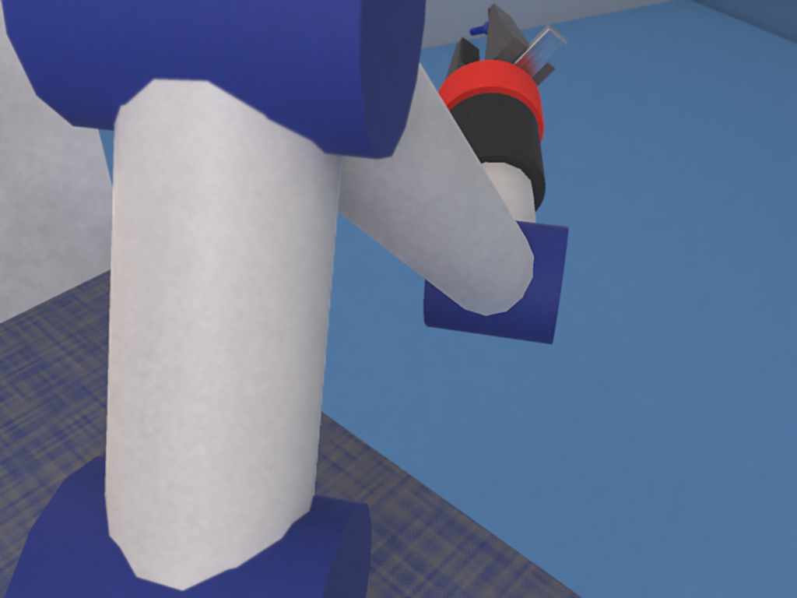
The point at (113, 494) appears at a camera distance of 0.177 meters.
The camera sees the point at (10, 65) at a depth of 0.501 meters.
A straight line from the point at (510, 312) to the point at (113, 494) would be 0.265 meters long.
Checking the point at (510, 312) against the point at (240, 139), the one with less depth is the point at (240, 139).
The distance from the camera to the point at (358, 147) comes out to 0.160 meters.
